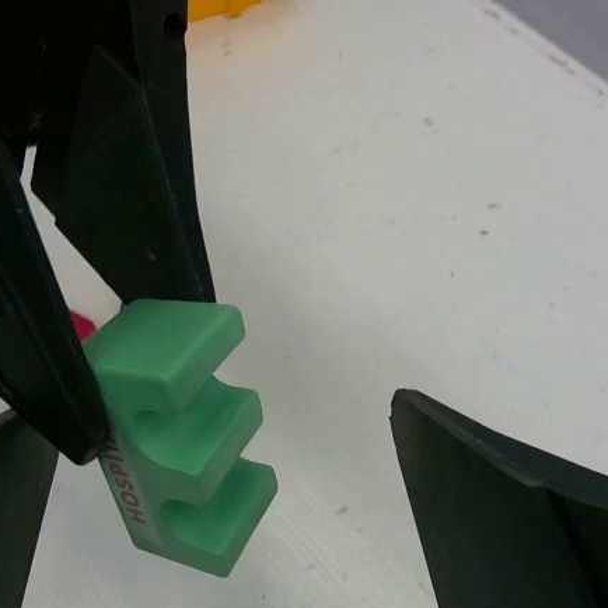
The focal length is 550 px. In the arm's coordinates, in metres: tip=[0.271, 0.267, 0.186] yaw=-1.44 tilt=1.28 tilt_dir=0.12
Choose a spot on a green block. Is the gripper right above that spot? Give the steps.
Green block: pixel (191, 499)
Where the gripper would land: (233, 388)
Offset right in the image ≈ -0.009 m
Offset up in the image ≈ -0.031 m
Image right, in the arm's axes = (cos(yaw), sin(yaw)) = (cos(-1.44), sin(-1.44)) = (0.130, -0.991)
Image up, in the arm's axes = (-sin(yaw), cos(yaw)) = (0.991, 0.130)
Move = offset right × image right + offset up × image up = -0.009 × (0.130, -0.991) + (-0.031) × (0.991, 0.130) = (-0.032, 0.005) m
New position = tip + move = (0.271, 0.267) + (-0.032, 0.005) = (0.239, 0.272) m
Distance to move = √((-0.032)² + 0.005²) = 0.032 m
Lined up (within 0.02 m)? 0.032 ≥ 0.02, so no
